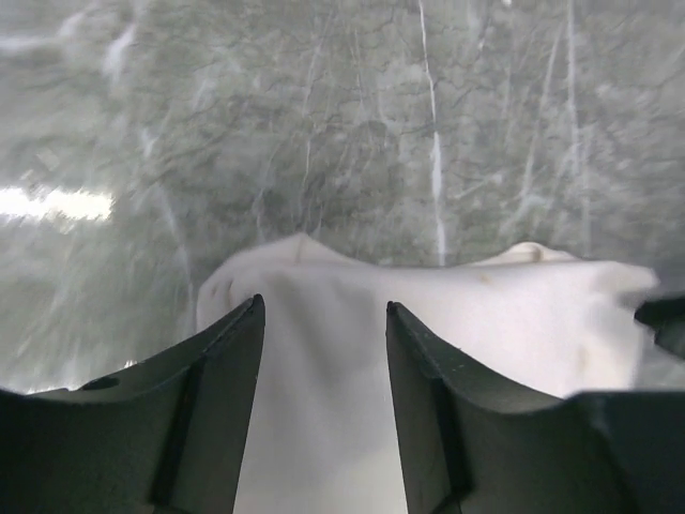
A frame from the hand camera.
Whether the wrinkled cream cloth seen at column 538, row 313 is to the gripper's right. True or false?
True
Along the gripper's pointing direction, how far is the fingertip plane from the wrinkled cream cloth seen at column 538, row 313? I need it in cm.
3.9
